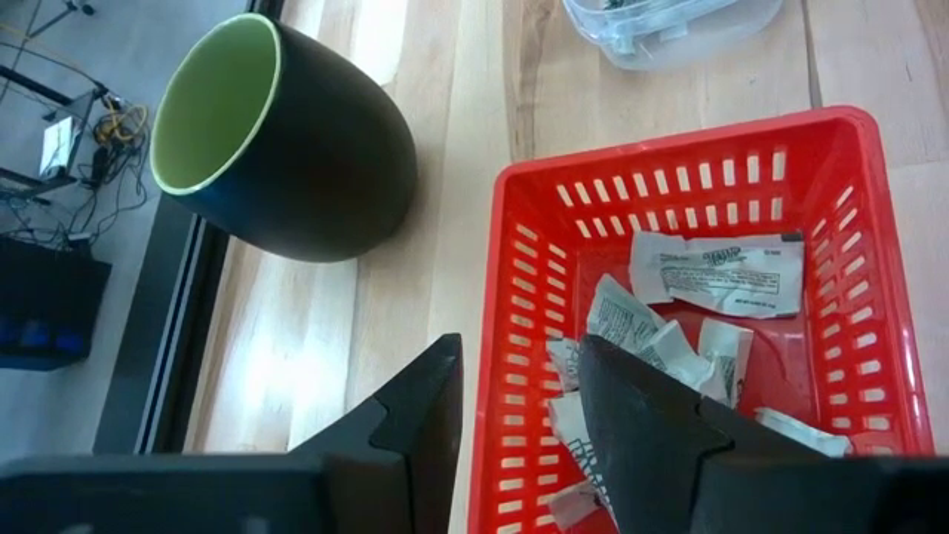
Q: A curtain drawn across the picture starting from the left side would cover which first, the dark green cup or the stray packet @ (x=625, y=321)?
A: the dark green cup
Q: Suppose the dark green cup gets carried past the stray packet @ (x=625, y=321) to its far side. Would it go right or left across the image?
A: right
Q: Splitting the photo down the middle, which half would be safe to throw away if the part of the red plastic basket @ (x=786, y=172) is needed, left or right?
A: left
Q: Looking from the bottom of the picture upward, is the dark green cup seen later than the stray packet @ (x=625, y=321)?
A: yes
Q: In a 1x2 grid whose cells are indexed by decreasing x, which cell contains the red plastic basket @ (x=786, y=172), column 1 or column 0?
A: column 0
